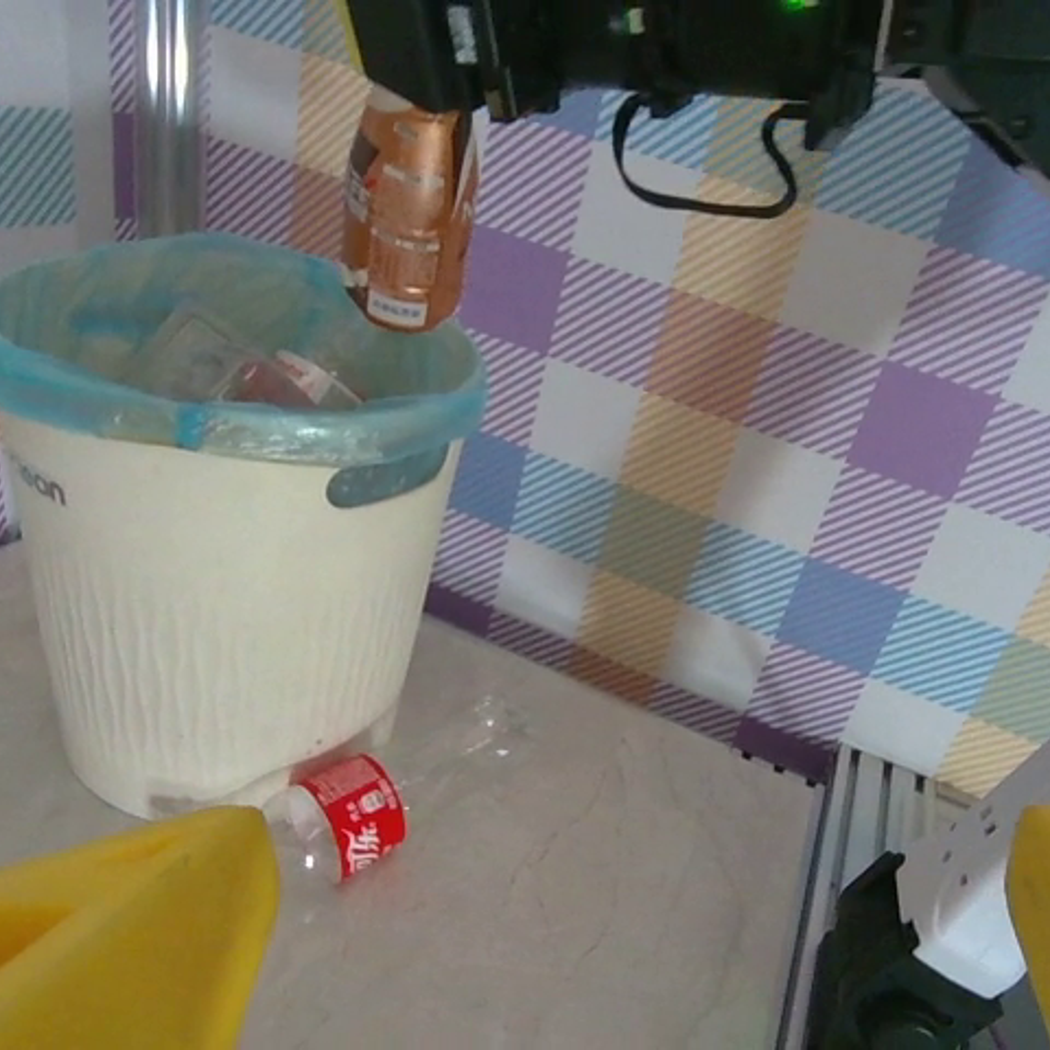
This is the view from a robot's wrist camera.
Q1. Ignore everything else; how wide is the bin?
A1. About 232 mm

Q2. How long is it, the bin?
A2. About 349 mm

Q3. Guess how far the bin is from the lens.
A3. About 429 mm

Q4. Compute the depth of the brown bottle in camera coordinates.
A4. About 346 mm

